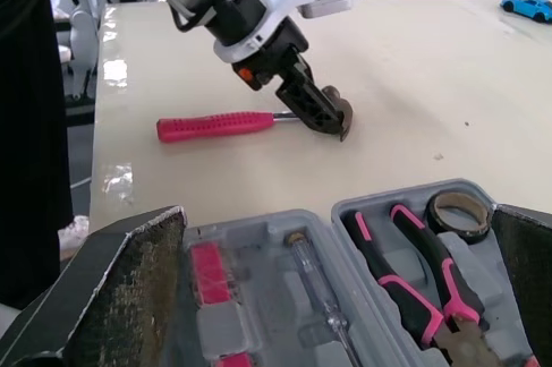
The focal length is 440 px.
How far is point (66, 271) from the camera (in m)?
0.065
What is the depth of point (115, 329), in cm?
6.4
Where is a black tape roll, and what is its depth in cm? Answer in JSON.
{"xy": [444, 199], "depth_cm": 31.1}
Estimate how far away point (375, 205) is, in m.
0.301
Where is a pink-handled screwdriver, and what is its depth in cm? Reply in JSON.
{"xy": [175, 130], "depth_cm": 37.9}
